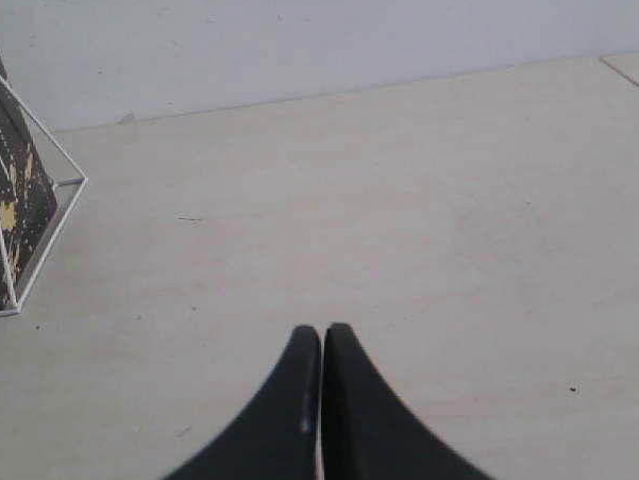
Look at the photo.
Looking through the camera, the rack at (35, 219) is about 0.463 meters away.
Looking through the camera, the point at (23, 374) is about 0.346 meters away.
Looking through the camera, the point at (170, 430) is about 0.296 meters away.
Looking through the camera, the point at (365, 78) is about 0.643 meters away.
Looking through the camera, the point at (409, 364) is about 0.308 meters away.
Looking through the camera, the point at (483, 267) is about 0.368 meters away.
